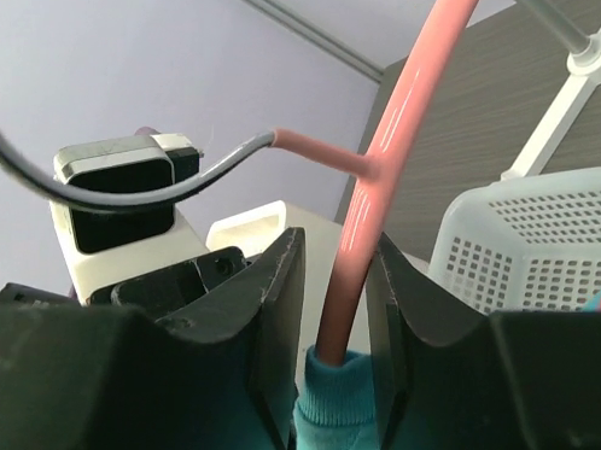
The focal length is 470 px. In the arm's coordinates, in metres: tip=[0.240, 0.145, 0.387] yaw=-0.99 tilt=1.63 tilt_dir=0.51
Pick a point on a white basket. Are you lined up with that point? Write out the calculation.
White basket: at (534, 243)
Where the gripper would land if it went straight down: right of the image
Gap right in the image: about -0.118 m
Gap up in the image: about 0.233 m
Image right, in the arm's axes = (cos(yaw), sin(yaw)) = (cos(-0.99), sin(-0.99)) = (0.549, -0.836)
Image up, in the arm's axes = (-sin(yaw), cos(yaw)) = (0.836, 0.549)
Move = gap right * image right + gap up * image up = -0.118 * (0.549, -0.836) + 0.233 * (0.836, 0.549) = (0.130, 0.227) m
Goal = tip + move = (0.240, 0.145) + (0.130, 0.227) = (0.370, 0.372) m
Distance to move = sqrt(0.130^2 + 0.227^2) = 0.262 m
Lined up (within 0.02 m)? 0.262 >= 0.02, so no
